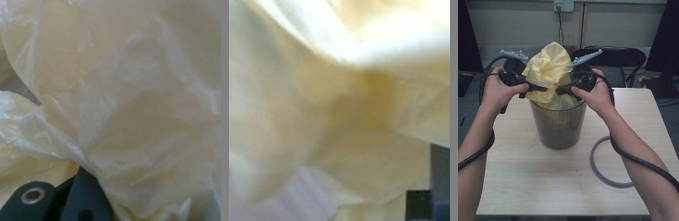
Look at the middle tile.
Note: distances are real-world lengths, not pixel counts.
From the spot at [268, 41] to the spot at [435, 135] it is 0.05 m.
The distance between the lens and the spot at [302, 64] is 0.09 m.
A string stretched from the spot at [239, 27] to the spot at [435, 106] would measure 0.05 m.
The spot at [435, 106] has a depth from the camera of 0.10 m.
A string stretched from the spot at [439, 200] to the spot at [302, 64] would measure 0.04 m.
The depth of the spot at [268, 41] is 0.09 m.
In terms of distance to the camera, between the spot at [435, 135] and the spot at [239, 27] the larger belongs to the spot at [435, 135].
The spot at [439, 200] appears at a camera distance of 0.08 m.
